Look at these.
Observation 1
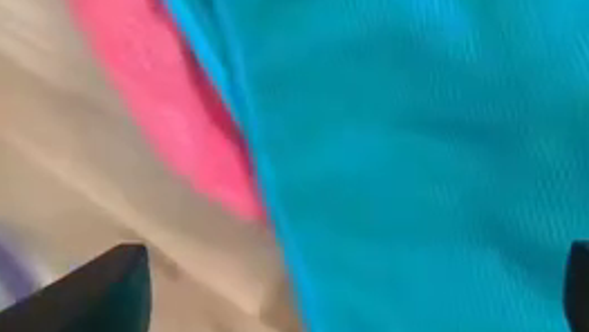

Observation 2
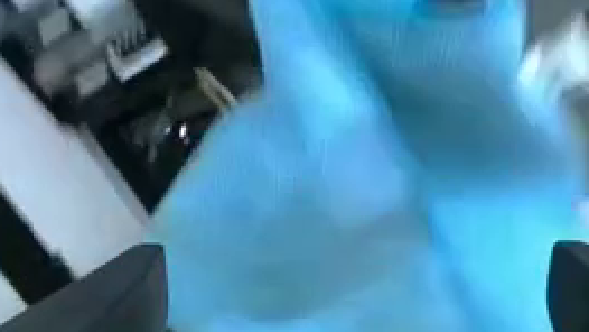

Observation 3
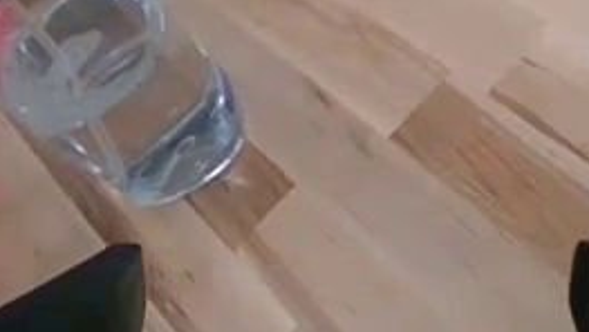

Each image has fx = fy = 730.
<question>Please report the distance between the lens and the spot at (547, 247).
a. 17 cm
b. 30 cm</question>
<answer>b.</answer>
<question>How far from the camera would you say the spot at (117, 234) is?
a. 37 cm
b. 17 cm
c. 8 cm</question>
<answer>a.</answer>
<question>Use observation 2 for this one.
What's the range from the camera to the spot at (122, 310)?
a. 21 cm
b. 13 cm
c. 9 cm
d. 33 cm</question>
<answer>c.</answer>
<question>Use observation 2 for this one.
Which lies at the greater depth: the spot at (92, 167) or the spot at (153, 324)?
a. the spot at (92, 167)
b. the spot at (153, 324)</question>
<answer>a.</answer>
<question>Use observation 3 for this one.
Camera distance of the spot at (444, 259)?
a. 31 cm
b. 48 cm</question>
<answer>a.</answer>
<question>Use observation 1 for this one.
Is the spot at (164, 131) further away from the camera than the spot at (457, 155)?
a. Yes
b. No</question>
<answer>a.</answer>
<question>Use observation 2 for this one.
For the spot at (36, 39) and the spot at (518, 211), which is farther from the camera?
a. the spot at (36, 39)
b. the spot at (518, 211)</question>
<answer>a.</answer>
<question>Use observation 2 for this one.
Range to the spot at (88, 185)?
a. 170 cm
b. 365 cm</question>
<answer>b.</answer>
